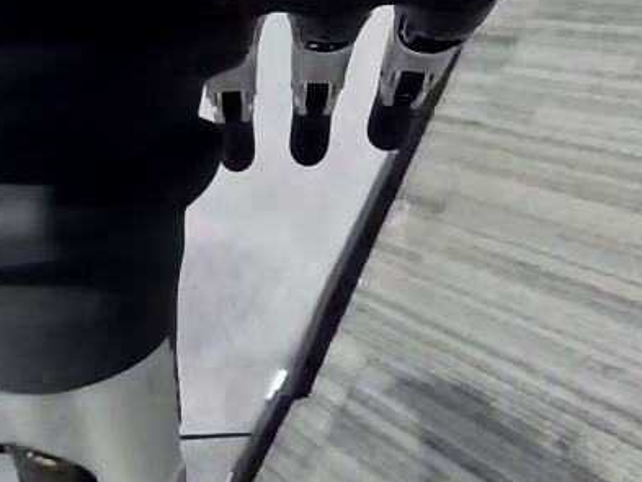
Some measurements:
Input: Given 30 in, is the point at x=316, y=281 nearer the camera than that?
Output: yes
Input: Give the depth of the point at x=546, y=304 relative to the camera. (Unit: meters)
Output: 0.581
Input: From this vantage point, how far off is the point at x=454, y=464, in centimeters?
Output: 57.1
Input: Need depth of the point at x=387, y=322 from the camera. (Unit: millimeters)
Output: 643
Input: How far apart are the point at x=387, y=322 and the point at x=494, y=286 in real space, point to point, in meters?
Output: 0.128
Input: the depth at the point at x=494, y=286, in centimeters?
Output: 60.5
